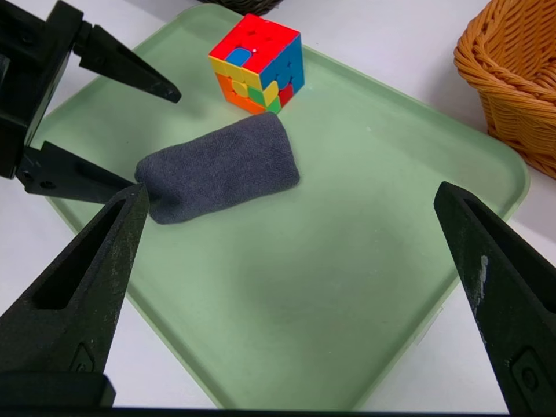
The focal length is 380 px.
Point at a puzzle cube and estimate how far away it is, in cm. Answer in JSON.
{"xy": [256, 58], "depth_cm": 29.6}
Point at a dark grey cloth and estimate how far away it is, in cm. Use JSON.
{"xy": [233, 167], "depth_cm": 27.0}
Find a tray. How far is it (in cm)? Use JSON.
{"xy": [289, 288], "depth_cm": 26.2}
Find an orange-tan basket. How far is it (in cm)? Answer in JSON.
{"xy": [541, 47], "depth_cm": 29.3}
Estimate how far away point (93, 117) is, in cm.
38.2
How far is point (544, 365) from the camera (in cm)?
6.8
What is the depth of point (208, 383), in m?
0.243
